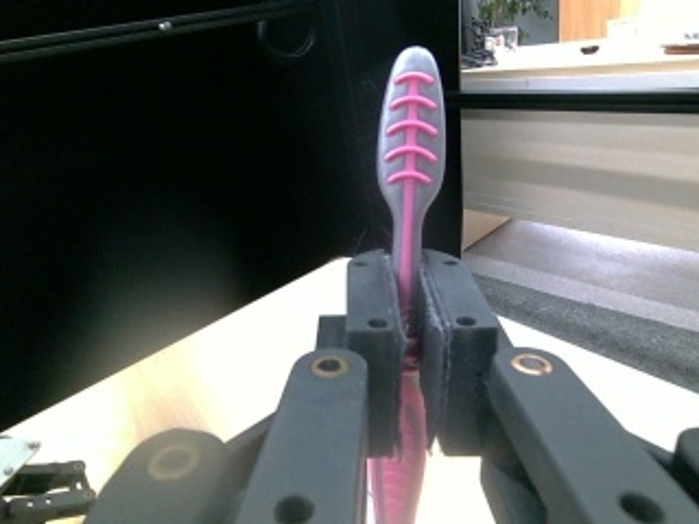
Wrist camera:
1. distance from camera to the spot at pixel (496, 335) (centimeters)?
It's about 7.6 centimeters away.
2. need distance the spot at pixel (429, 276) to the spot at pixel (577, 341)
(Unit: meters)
~1.546 meters
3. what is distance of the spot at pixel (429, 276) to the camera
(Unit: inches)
It's about 3.8 inches away.
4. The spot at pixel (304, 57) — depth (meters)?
I'd estimate 1.363 meters.
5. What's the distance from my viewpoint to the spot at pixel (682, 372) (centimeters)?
Around 126.4 centimeters.
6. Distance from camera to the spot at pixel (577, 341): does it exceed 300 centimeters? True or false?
False.
